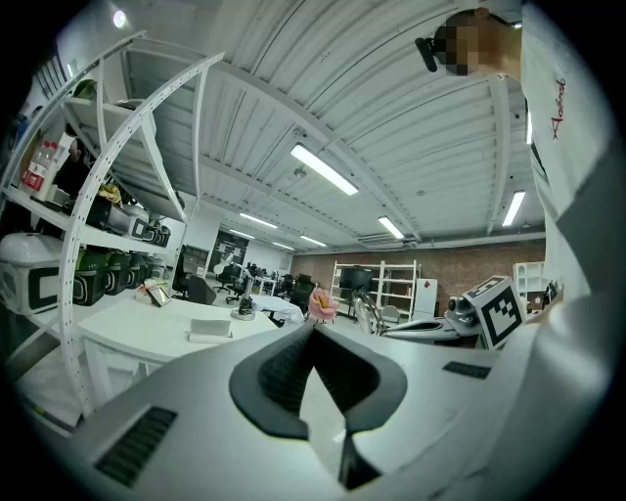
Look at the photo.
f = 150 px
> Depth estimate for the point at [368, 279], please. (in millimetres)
4462 mm.
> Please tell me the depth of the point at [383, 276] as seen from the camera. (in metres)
4.32 m.
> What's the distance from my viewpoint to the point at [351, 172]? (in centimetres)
227 cm.
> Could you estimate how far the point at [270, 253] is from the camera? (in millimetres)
5162 mm.
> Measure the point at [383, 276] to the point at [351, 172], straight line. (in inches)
133 in.
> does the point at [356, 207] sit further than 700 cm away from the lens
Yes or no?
No.
